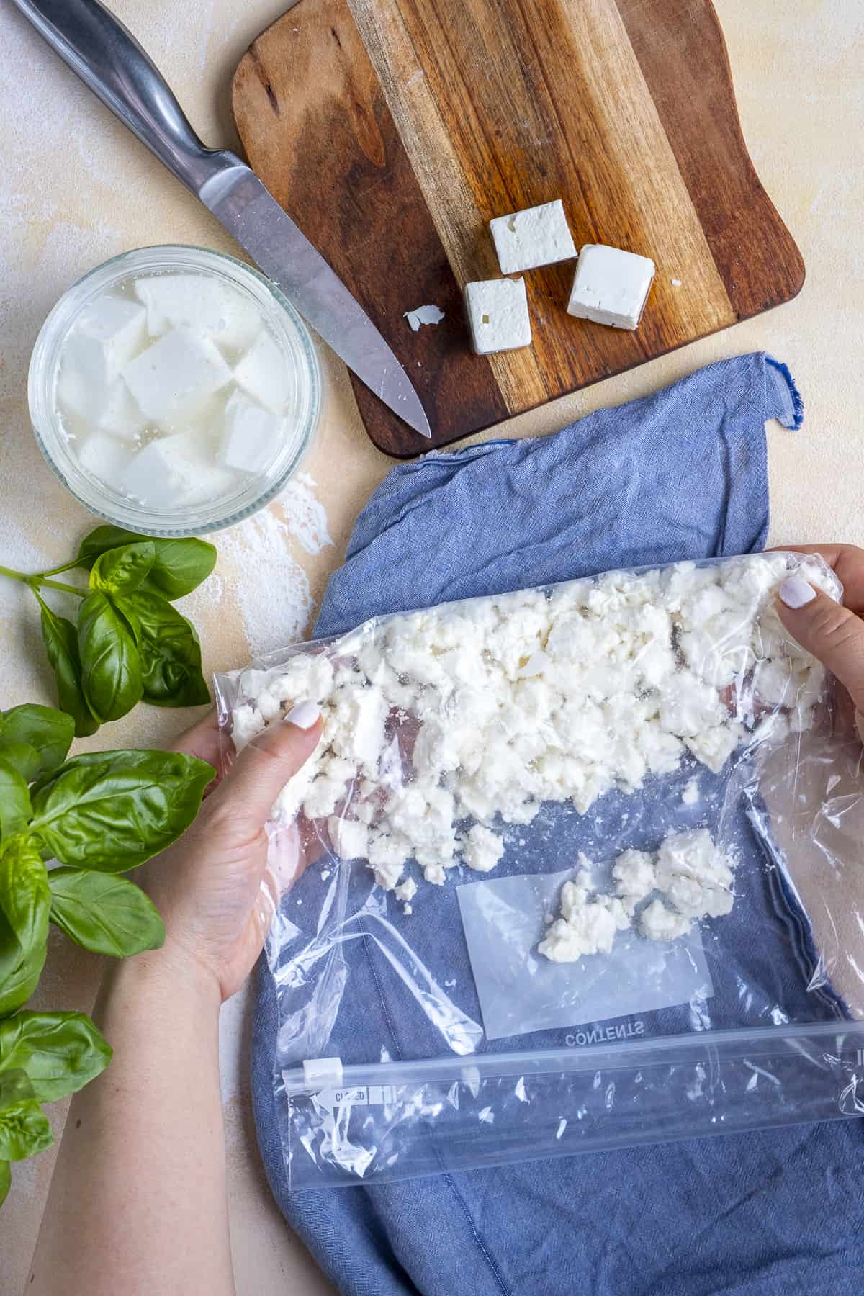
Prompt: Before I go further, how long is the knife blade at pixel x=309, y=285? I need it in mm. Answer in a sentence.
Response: The longest visible dimension of the knife blade at pixel x=309, y=285 is 133 millimeters.

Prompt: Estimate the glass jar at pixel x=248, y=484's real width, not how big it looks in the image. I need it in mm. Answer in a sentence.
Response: The breadth of the glass jar at pixel x=248, y=484 is about 112 millimeters.

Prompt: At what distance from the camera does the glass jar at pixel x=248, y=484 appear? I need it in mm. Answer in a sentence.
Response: From the look of it, the glass jar at pixel x=248, y=484 is 502 millimeters from the camera.

